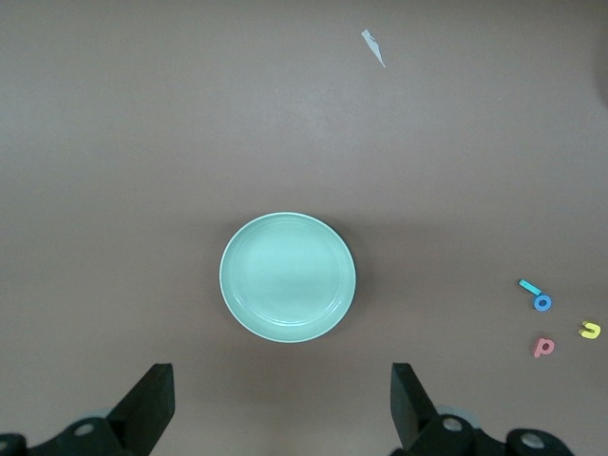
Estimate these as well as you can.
Would a 0.3 m slot accommodate the green plate located at 288,279 widthwise? Reply YES or NO.
YES.
Estimate the distance from the camera to the green plate located at 288,279. Answer in a sentence.
Looking through the camera, the green plate located at 288,279 is about 0.555 m away.
